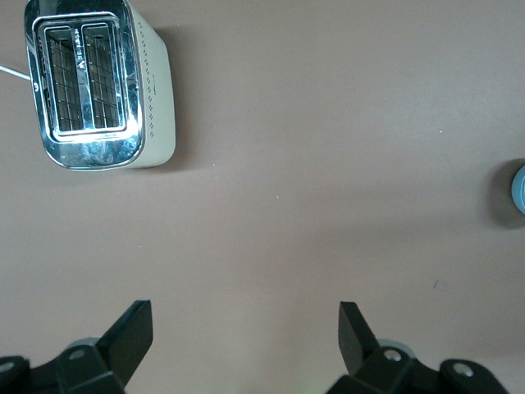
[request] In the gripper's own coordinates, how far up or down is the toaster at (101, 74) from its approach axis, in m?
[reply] Move 0.219 m up.
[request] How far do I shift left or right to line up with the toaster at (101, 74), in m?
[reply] That's 0.229 m to the left.
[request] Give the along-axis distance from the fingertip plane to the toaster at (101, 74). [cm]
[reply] Still 31.5 cm.
